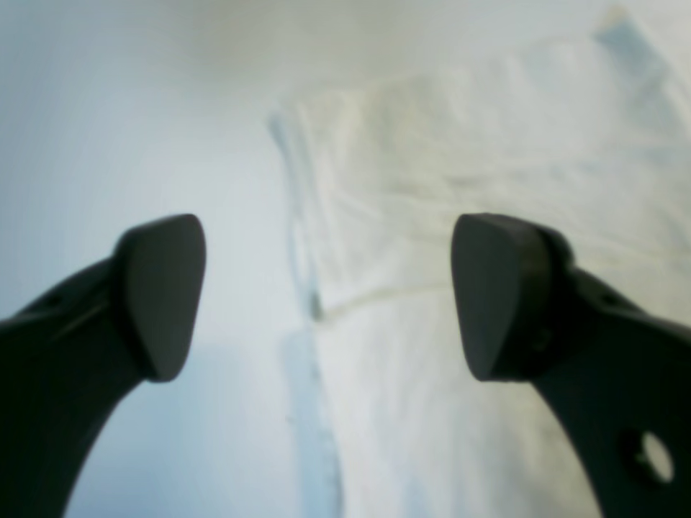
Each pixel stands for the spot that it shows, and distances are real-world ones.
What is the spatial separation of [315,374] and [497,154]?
168mm

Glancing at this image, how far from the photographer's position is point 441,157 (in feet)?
0.784

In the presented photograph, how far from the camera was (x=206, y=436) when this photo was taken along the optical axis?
215mm

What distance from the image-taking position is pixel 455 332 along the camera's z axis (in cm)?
21.6

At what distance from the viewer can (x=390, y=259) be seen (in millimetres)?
228

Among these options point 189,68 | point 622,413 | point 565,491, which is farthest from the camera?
point 189,68

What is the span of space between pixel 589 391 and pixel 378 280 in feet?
0.521

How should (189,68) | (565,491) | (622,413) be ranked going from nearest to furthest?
(622,413) → (565,491) → (189,68)

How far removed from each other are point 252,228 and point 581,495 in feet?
0.739

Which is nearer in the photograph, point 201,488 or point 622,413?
point 622,413

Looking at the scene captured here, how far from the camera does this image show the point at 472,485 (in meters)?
0.198

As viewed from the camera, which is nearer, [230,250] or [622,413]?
[622,413]

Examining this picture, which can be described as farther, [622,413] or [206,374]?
[206,374]

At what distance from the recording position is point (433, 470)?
0.201 m

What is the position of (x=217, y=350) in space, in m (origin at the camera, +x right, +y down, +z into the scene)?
(-0.074, 0.053, 0.225)

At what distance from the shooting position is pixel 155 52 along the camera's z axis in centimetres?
27.4

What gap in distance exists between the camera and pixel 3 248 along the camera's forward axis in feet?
0.827

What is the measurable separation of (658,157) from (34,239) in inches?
15.30

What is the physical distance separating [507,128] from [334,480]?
0.738 feet

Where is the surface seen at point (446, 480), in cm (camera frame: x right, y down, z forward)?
(5.2, 11.4, 20.0)

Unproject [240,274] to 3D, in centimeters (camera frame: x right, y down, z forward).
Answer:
(-6.3, 0.9, 23.3)

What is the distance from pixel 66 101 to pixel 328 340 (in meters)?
0.251

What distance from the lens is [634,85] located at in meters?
0.238
